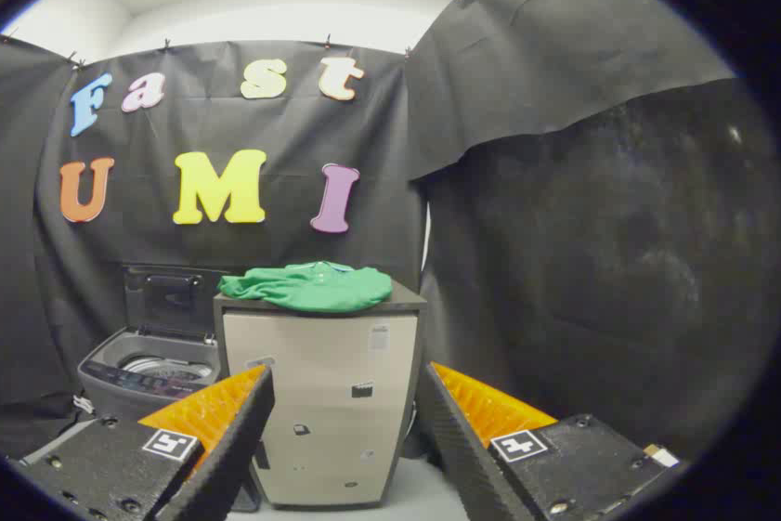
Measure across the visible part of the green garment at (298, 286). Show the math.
True size ≈ 31.3 cm
Opposite edges: (219, 286), (391, 286)
Size in pixels = 391 - 219 = 172 px
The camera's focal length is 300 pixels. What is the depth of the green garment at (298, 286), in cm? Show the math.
Depth = focal length × true size / size in pixels = 300 × 31.3 / 172 = 54.6 cm
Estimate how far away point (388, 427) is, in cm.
55.4
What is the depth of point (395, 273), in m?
1.167
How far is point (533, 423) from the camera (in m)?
0.078
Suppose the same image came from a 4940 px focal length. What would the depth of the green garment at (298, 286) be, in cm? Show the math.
Depth = focal length × true size / size in pixels = 4940 × 31.3 / 172 = 899.0 cm
